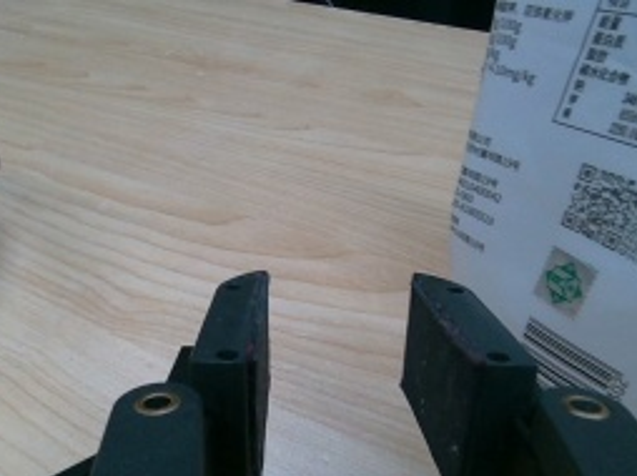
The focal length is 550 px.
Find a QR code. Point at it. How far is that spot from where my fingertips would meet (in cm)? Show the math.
Where the fingertips would meet: at (338, 332), depth ≈ 11.2 cm
QR code: at (618, 211), depth ≈ 11.0 cm
Ahead = object depth − fingertip depth = 11.0 − 11.2 = -0.2 cm
Right of the fingertips ≈ 5.7 cm
Down from the fingertips ≈ -2.5 cm
Distance = √(ahead² + right² + down²) = √((-0.2)² + 5.7² + (-2.5)²) = 6.2 cm
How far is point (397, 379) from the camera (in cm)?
17.6
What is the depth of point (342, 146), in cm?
29.4
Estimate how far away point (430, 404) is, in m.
0.094
